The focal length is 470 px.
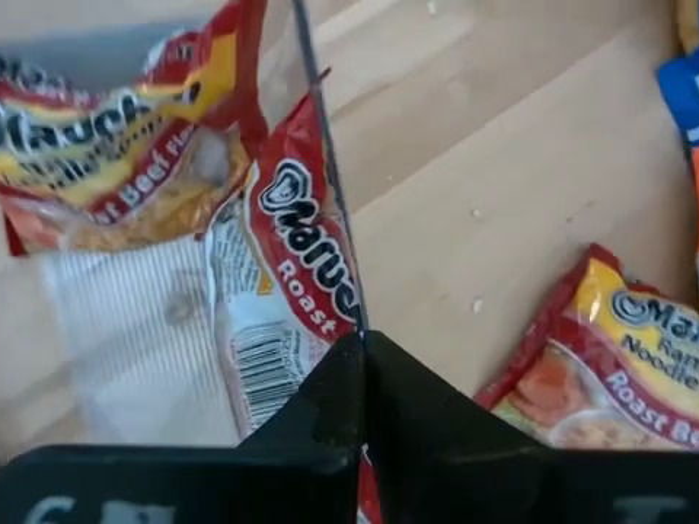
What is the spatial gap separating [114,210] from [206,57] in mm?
70

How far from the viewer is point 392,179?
263 mm

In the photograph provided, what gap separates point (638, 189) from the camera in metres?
0.297

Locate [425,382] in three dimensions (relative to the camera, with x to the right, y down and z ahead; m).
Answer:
(0.012, 0.020, 0.079)

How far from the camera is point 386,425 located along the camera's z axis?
0.261 feet

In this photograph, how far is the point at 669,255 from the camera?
0.303 metres

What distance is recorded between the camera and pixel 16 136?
0.143 metres

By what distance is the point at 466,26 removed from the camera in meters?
0.269

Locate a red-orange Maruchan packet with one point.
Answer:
[287, 249]

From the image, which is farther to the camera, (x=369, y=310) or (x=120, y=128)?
(x=369, y=310)

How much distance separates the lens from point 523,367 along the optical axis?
26.3cm

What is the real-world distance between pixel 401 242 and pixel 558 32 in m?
0.154

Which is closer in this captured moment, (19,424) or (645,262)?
(19,424)

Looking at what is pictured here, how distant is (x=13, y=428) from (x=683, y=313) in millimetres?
348

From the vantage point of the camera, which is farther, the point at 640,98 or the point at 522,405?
the point at 640,98

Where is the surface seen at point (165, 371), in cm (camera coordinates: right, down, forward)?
(-9.7, 5.8, 23.9)

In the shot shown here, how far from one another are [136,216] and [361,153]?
0.408 feet

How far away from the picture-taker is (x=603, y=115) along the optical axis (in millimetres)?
290
